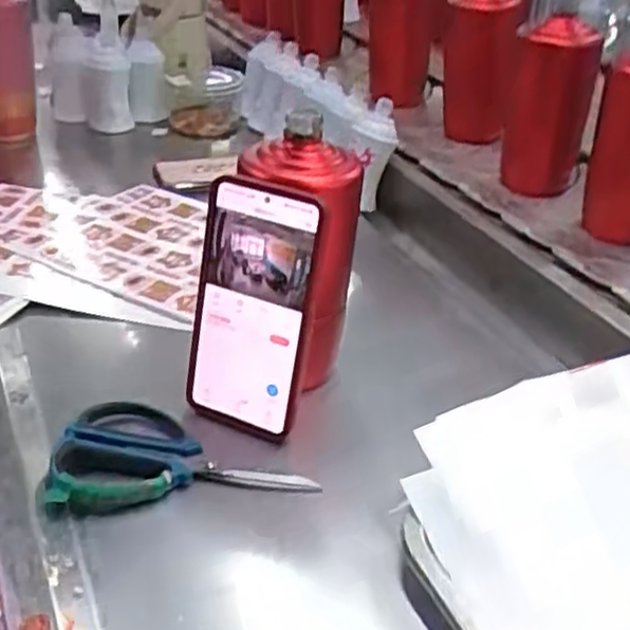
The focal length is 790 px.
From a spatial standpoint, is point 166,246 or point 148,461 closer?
point 148,461

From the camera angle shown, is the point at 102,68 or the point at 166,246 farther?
the point at 102,68

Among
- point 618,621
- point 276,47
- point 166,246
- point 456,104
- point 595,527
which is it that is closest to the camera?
point 618,621

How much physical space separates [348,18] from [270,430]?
45.84 inches

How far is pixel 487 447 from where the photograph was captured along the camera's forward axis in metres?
0.502

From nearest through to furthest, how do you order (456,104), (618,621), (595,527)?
(618,621) → (595,527) → (456,104)

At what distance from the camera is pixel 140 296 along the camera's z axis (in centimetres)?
68.4

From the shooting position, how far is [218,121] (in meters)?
1.123

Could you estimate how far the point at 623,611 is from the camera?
432 millimetres

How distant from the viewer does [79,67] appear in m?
1.089

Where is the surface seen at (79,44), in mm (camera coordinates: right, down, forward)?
(-315, -362, 1045)

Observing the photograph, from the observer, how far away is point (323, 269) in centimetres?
50.8

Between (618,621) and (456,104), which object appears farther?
(456,104)

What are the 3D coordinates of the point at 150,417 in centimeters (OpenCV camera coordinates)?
(-11.2, 6.9, 54.1)

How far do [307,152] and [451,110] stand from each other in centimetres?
55.6

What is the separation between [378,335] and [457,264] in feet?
0.624

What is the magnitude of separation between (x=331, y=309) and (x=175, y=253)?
0.261 meters

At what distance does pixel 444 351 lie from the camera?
658 mm

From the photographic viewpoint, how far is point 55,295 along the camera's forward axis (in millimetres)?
673

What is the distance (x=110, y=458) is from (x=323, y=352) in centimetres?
16.4

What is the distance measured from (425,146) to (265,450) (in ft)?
1.980

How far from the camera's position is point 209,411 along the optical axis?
55.3 cm

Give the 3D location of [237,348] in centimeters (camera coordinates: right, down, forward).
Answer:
(-5.2, 2.2, 53.1)
